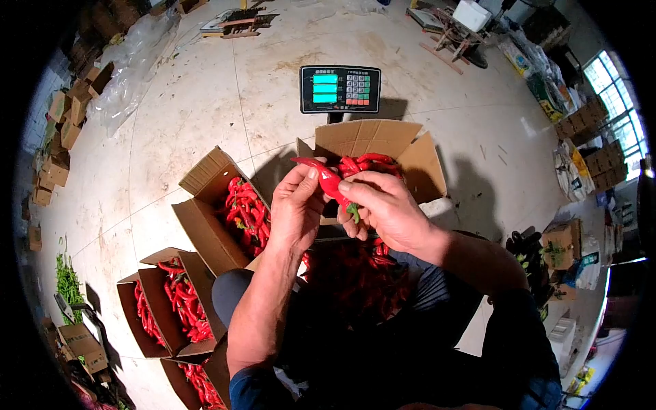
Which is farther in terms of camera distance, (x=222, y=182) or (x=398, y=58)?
(x=398, y=58)

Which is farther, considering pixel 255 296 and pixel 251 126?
pixel 251 126

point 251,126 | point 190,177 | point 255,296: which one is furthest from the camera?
point 251,126

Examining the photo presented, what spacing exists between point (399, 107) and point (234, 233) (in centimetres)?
91.8

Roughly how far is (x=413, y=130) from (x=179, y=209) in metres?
0.701

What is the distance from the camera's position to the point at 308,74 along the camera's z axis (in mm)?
496

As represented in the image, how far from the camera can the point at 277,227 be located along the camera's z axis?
280mm

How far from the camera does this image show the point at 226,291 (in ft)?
1.097

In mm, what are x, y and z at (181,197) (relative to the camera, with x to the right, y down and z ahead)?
(-690, -44, 763)

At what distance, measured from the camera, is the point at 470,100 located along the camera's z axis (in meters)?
0.969

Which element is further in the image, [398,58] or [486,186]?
[398,58]

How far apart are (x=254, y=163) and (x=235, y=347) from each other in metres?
0.711

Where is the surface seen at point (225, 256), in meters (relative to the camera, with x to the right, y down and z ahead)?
(-0.303, 0.138, 0.515)

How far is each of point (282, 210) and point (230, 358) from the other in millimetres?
264

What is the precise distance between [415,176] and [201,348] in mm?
821

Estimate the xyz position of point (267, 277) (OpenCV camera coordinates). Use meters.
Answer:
(-0.097, 0.103, 0.283)

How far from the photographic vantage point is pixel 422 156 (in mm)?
523

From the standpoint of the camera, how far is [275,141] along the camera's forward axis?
0.828 metres

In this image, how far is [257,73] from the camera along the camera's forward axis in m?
0.894

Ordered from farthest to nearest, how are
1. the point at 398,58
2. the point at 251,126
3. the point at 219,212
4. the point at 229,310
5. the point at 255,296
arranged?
the point at 398,58 → the point at 251,126 → the point at 219,212 → the point at 229,310 → the point at 255,296

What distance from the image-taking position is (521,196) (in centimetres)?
90.0

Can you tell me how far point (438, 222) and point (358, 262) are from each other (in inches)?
17.21

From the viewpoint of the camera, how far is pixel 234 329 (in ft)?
0.859
